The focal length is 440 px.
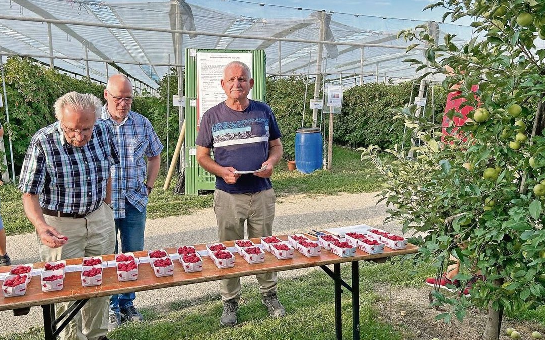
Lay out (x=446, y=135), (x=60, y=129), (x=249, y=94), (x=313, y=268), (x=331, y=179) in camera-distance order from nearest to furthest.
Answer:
(x=446, y=135)
(x=60, y=129)
(x=313, y=268)
(x=249, y=94)
(x=331, y=179)

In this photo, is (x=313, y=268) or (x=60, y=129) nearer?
(x=60, y=129)

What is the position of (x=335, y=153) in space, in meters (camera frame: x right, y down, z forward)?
(1.95, -0.50, 13.41)

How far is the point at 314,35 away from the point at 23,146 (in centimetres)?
654

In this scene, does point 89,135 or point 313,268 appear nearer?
point 89,135

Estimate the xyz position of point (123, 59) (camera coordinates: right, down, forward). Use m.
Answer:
(-4.82, -3.56, 13.98)

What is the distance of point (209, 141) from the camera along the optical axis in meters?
3.40

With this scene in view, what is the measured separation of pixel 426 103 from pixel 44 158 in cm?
1147

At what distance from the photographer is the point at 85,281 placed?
7.06ft

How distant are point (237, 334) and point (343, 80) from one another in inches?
799

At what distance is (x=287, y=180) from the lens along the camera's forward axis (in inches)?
365

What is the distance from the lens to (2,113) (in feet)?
26.3

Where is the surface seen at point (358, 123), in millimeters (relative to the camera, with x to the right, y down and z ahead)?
(2850, -1557, 14500)

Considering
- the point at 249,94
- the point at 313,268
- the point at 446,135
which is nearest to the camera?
the point at 446,135

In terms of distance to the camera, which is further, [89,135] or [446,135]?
[89,135]

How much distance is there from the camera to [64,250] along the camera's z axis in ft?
8.79

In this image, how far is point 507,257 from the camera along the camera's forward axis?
199 cm

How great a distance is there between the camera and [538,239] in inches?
53.2

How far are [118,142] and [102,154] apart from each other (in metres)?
0.57

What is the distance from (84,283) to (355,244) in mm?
1540

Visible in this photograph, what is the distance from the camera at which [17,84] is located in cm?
820

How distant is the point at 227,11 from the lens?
9309mm

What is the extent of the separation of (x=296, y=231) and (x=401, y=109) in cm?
392
